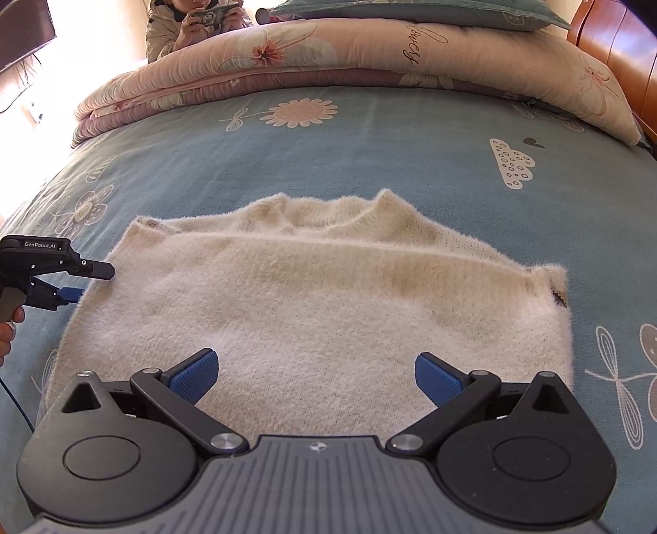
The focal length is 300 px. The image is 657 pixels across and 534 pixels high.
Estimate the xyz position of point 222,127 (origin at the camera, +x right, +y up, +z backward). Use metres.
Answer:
(-0.190, 0.313, -0.538)

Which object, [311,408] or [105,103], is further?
[105,103]

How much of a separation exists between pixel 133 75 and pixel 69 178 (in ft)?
1.26

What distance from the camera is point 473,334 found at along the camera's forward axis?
0.19 metres

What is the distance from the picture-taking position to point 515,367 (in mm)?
165

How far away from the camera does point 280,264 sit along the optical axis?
0.24m

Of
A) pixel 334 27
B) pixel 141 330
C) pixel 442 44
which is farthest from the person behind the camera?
pixel 334 27

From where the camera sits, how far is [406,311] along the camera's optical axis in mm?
206

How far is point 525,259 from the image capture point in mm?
247

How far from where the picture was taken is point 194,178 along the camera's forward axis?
1.393 ft

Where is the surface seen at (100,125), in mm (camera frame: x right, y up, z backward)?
(-799, 583, -810)

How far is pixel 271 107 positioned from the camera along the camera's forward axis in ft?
1.84

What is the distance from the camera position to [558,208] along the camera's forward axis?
28.1 cm

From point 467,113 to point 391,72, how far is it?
210mm

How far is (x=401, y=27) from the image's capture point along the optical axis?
44.8 cm

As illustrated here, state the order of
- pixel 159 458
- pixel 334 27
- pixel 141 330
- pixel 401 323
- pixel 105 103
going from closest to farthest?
pixel 159 458 < pixel 401 323 < pixel 141 330 < pixel 334 27 < pixel 105 103

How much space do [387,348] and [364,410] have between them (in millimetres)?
43

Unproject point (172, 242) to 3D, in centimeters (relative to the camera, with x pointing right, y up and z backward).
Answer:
(-15.5, 4.4, -30.2)

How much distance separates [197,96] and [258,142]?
0.45 metres

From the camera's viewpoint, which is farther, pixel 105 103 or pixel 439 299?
pixel 105 103

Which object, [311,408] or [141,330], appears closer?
[311,408]

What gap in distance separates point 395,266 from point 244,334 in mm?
121

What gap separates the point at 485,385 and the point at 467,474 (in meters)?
0.04
